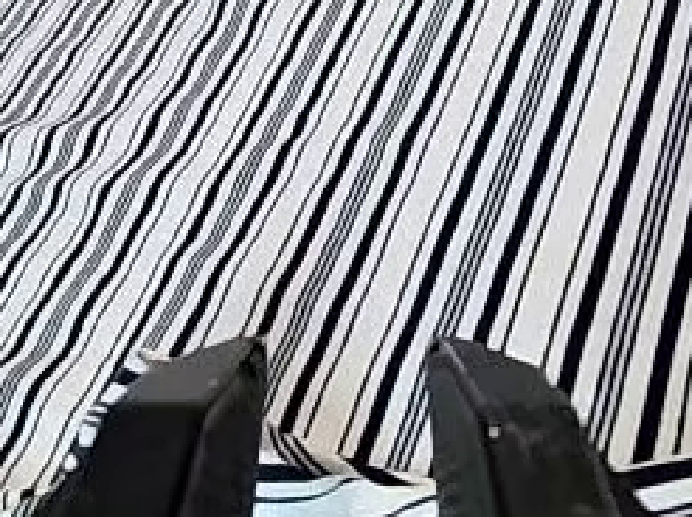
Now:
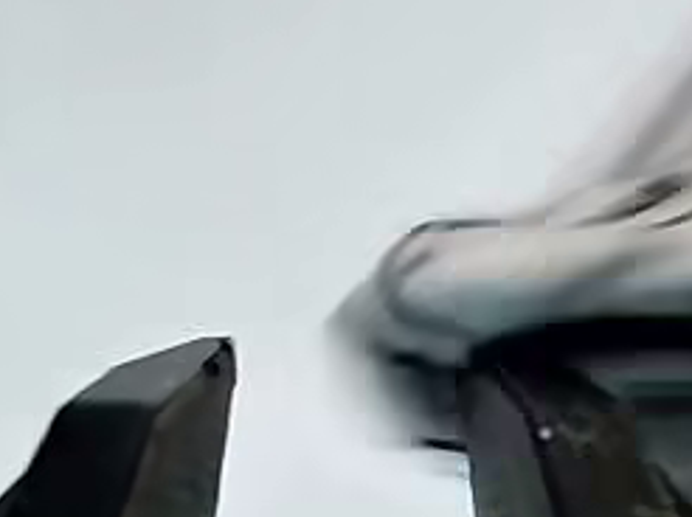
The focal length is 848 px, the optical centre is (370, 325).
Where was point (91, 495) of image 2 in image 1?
on the gripper
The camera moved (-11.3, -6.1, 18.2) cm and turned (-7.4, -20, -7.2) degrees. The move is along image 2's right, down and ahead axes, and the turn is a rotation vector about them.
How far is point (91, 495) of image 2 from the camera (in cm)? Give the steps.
Same point in image 1: it moves with the camera, so can't triangulate
Depth ≈ 6.5 cm
